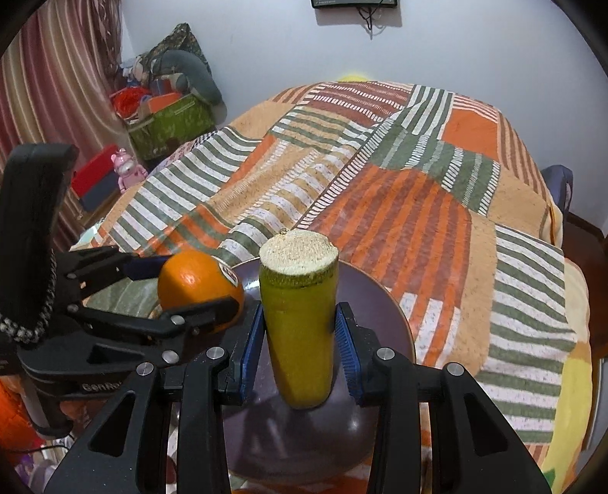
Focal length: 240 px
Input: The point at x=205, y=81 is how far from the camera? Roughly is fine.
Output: 112 centimetres.
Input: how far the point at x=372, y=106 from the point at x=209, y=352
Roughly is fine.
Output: 49 centimetres.
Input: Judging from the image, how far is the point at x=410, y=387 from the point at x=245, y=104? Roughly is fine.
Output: 163 centimetres.
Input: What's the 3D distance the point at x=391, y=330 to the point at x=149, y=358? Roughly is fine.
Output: 16 centimetres.
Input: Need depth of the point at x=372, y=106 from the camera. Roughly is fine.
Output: 40 centimetres.
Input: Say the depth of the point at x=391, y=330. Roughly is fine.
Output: 16 centimetres.
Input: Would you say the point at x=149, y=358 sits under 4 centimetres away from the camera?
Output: No.
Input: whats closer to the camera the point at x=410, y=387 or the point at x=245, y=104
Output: The point at x=410, y=387.
